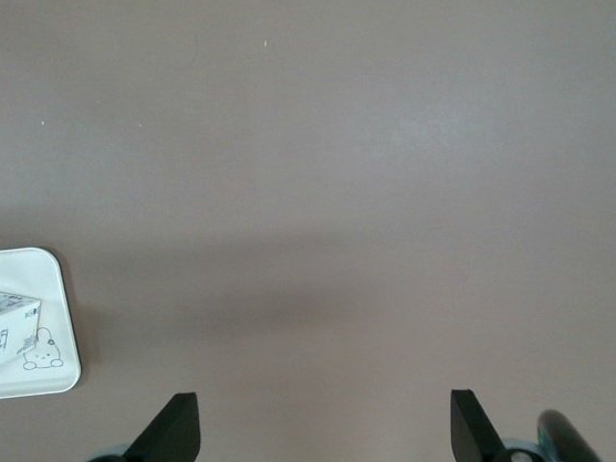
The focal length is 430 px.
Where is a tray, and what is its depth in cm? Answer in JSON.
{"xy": [58, 331], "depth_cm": 62.2}
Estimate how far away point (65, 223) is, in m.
0.602
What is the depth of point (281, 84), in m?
0.573
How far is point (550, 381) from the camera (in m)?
0.633
